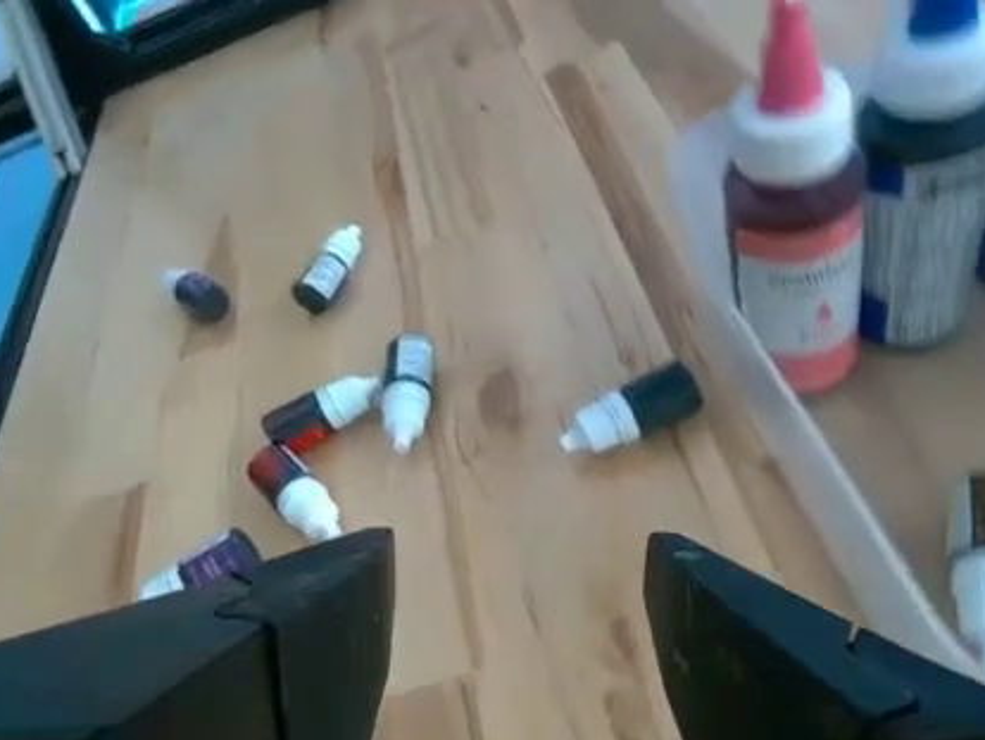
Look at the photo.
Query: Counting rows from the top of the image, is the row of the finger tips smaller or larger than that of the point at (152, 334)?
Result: larger
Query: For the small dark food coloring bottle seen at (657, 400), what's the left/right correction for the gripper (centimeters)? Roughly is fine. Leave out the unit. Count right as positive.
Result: 5
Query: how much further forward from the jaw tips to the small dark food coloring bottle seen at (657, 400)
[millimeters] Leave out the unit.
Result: 144
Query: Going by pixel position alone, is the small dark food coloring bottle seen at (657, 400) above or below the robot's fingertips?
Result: above
